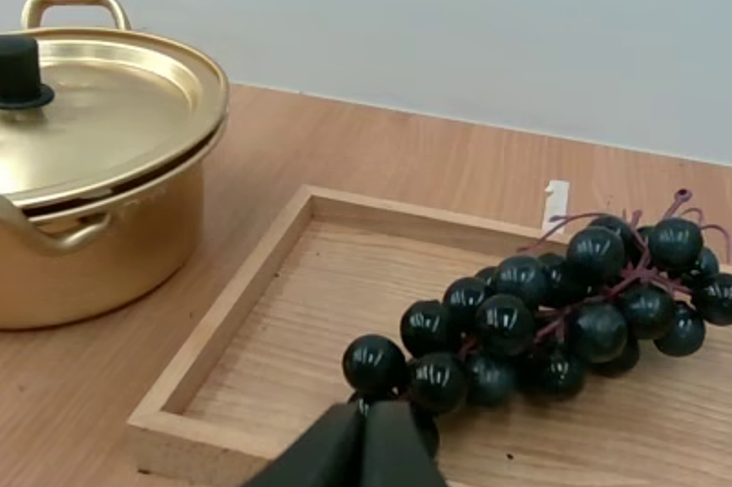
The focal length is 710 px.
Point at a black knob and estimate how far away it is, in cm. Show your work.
Location: (10, 59)
Opposite edges: (11, 36), (18, 108)
Size in the image = √((18 - 11)² + (108 - 36)²) = 72 px
Actual size ≈ 2.9 cm
Distance = focal length · actual size / size in the image = 710 · 2.9 / 72 = 28.6 cm
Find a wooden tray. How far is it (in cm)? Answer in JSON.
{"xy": [723, 478], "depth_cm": 25.5}
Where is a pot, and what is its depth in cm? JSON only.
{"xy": [33, 155], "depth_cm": 26.9}
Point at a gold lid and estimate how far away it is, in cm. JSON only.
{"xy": [139, 99], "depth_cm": 31.4}
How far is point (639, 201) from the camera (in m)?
0.424
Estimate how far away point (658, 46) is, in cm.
43.3
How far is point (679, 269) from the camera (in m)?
0.276
